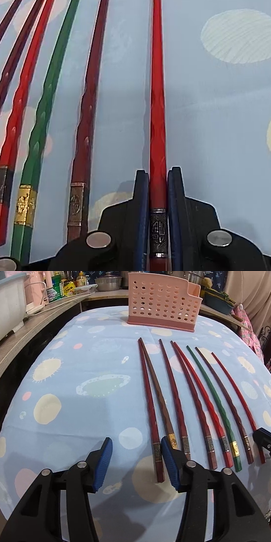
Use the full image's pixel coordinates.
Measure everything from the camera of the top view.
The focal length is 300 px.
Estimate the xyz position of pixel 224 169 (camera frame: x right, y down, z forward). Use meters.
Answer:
(0.038, 0.015, 0.126)

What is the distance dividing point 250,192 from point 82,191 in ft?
0.236

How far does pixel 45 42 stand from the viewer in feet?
0.635

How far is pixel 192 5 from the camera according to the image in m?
0.178

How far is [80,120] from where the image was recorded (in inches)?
6.03

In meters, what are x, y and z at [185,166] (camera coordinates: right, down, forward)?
(0.022, 0.014, 0.131)

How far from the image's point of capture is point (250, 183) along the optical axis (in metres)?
0.120

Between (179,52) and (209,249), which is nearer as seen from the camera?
(209,249)

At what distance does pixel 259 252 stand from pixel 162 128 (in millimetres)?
80

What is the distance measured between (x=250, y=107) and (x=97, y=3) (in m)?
0.132

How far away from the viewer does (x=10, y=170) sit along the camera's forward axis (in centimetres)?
14.9

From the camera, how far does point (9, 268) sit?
70 mm

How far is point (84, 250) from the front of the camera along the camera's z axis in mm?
77

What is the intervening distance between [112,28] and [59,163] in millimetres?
92

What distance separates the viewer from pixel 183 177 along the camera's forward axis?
12.9 centimetres

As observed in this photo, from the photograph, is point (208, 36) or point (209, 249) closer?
point (209, 249)

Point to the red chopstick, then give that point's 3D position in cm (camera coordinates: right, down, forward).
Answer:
(157, 80), at (1.1, -2.8, 15.5)

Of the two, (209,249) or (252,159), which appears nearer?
(209,249)
